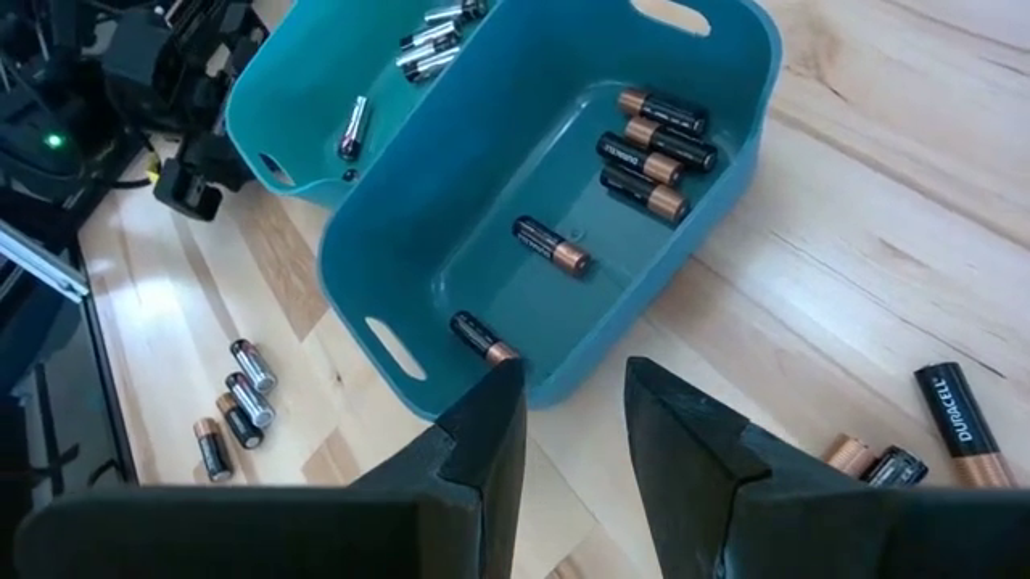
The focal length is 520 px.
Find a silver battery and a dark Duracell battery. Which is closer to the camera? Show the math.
Silver battery: at (255, 404), depth ≈ 35.5 cm
Dark Duracell battery: at (982, 465), depth ≈ 17.5 cm
Compare the depths: 17.5 < 35.5
Closer: dark Duracell battery
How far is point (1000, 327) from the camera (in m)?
0.19
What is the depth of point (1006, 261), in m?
0.20
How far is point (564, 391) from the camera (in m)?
0.24
